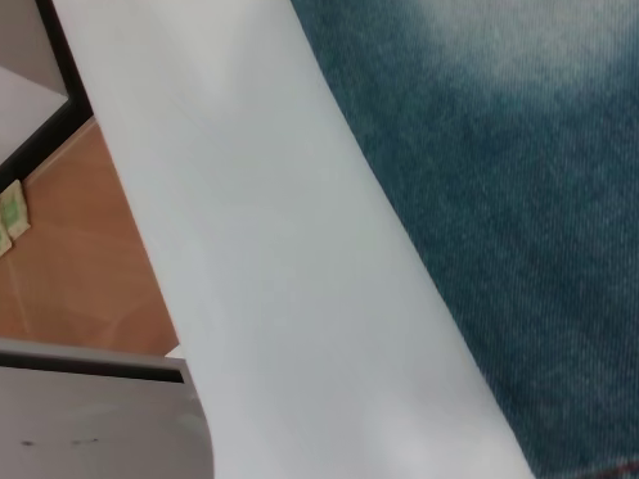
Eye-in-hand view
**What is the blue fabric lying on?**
A smooth white surface

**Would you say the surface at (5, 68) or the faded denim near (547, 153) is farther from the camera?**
the surface at (5, 68)

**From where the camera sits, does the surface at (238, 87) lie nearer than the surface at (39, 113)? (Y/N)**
Y

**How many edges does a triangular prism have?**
Nine edges

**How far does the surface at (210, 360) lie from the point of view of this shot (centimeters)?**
I'd estimate 28.2 centimeters.

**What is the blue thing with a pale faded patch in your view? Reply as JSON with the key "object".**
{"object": "denim fabric"}

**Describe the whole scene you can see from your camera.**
A piece of blue denim with a faded patch lies on a smooth white surface that runs diagonally across the view. Beyond the white surface's edge, on the left, there is a reddish-brown area that looks like floor, along with some grey and dark-edged shapes.

